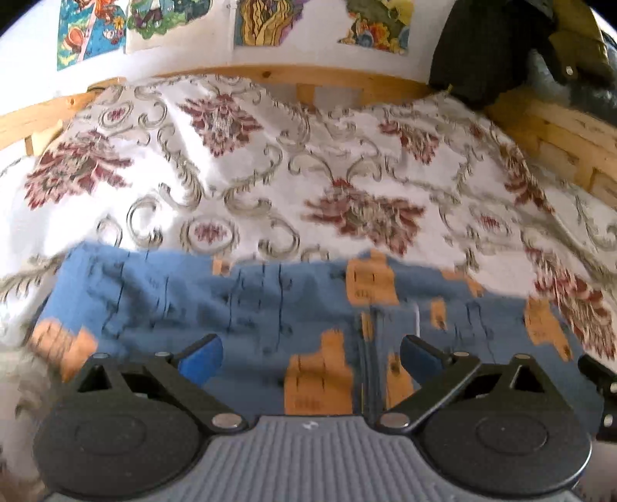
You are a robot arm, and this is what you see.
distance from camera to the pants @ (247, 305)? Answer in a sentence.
In camera coordinates, the pants @ (247, 305) has a depth of 20.3 cm.
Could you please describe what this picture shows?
A blue garment with orange shapes, which looks like a pair of pants, lies on a floral-covered bed in front of a robot gripper, with colourful pictures on the wall behind.
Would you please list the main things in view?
Blue garment, bedspread, wooden bed frame, wall pictures, dark hanging items, gripper
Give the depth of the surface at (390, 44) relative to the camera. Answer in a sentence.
Looking through the camera, the surface at (390, 44) is about 65.2 cm away.
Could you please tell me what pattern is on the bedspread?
It has dark red flowers and curling scrolls on a pale background.
